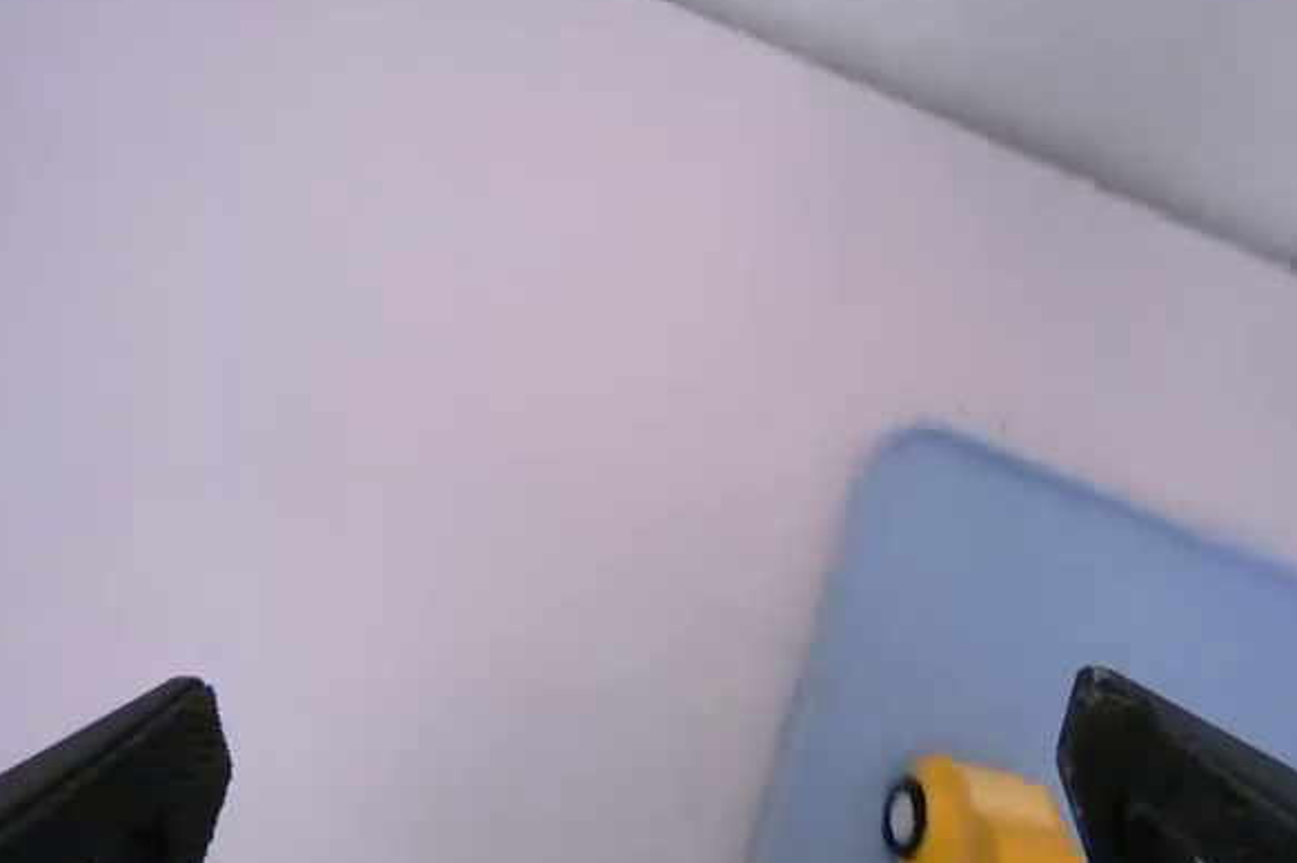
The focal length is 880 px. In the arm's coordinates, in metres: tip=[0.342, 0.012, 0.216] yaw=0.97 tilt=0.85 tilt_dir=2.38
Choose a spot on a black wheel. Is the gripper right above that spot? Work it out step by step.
Black wheel: at (906, 806)
Going straight down, the gripper lands at: (521, 743)
Error right in the picture ≈ 0.143 m
Error up in the picture ≈ -0.023 m
Picture right, in the arm's axes = (cos(yaw), sin(yaw)) = (cos(0.97), sin(0.97)) = (0.565, 0.825)
Picture up, in the arm's axes = (-sin(yaw), cos(yaw)) = (-0.825, 0.565)
Move = error right × picture right + error up × picture up = 0.143 × (0.565, 0.825) + (-0.023) × (-0.825, 0.565) = (0.100, 0.105) m
New position = tip + move = (0.342, 0.012) + (0.100, 0.105) = (0.442, 0.117) m
Distance to move = √(0.100² + 0.105²) = 0.145 m
Lined up (within 0.02 m)? 0.145 ≥ 0.02, so no
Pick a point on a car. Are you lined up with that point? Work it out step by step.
Car: at (984, 850)
Going straight down, the gripper lands at: (521, 743)
Error right in the picture ≈ 0.153 m
Error up in the picture ≈ -0.036 m
Picture right, in the arm's axes = (cos(yaw), sin(yaw)) = (cos(0.97), sin(0.97)) = (0.565, 0.825)
Picture up, in the arm's axes = (-sin(yaw), cos(yaw)) = (-0.825, 0.565)
Move = error right × picture right + error up × picture up = 0.153 × (0.565, 0.825) + (-0.036) × (-0.825, 0.565) = (0.116, 0.106) m
New position = tip + move = (0.342, 0.012) + (0.116, 0.106) = (0.458, 0.118) m
Distance to move = √(0.116² + 0.106²) = 0.157 m
Lined up (within 0.02 m)? 0.157 ≥ 0.02, so no
